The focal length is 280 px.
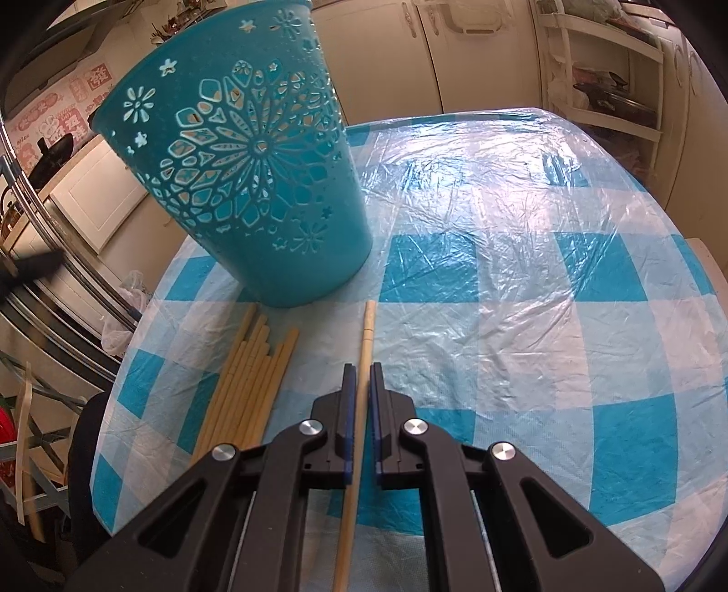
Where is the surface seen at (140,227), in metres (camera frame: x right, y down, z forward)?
(-0.904, -0.313, 0.836)

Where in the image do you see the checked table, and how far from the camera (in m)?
(523, 283), 0.134 m

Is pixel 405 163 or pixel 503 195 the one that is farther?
pixel 405 163

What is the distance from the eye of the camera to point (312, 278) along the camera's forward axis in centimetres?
15.6

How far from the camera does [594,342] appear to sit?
0.330 ft

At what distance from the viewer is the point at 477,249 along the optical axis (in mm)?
157

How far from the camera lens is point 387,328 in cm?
14.4

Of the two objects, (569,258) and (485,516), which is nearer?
(485,516)

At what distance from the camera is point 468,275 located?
0.148m

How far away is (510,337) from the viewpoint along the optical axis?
0.392 feet

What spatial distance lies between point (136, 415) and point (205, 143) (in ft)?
0.679

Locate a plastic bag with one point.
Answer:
(116,337)

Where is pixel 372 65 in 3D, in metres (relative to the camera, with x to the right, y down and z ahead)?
(0.031, -0.814, 0.691)

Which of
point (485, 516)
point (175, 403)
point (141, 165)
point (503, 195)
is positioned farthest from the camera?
point (503, 195)

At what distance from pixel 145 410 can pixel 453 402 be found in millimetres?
216

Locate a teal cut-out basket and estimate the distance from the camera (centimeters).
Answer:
(246, 169), 9.5 centimeters

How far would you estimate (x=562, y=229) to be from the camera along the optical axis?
14.5cm

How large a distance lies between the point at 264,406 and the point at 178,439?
7.6cm

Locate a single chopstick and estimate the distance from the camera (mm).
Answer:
(364, 346), 141 mm

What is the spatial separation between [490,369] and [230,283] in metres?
0.197

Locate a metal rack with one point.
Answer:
[70,252]

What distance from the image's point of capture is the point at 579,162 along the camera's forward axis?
0.578ft
